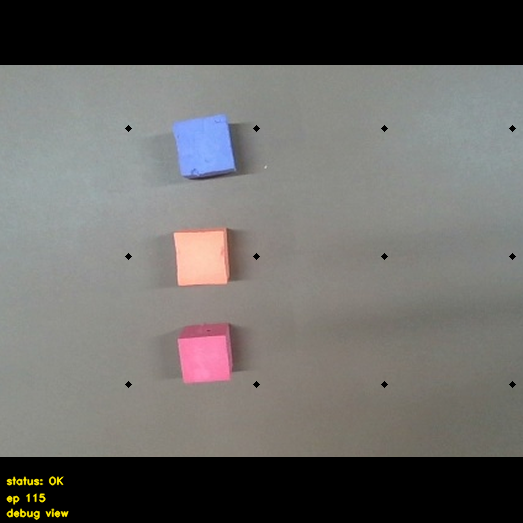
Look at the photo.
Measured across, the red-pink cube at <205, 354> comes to 65 millimeters.
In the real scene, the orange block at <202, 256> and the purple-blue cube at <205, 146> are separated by 123 millimeters, point to point.
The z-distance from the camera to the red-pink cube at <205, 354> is 595 millimeters.
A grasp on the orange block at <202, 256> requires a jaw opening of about 61 millimeters.
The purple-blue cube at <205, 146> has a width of 64 millimeters.
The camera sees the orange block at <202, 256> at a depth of 563 millimeters.
